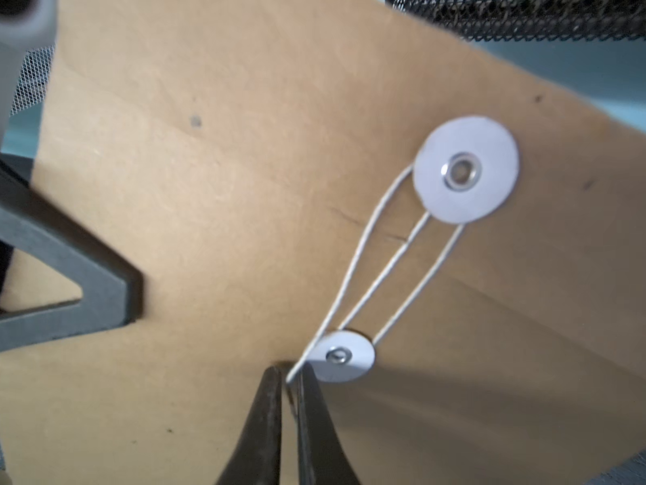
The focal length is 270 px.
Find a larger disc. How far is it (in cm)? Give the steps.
Location: (466, 170)
Opposite edges: (444, 123), (489, 213)
Size in the image = sqrt((489 - 444)^2 + (213 - 123)^2) = 101 px
Real size: about 2.3 cm
Distance from the camera = focal length * real size / size in the image = 270 * 2.3 / 101 = 6.1 cm
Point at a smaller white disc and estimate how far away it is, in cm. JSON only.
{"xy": [344, 356], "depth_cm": 8.6}
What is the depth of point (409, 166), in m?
0.068
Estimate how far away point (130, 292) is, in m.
0.081
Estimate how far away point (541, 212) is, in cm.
6.8
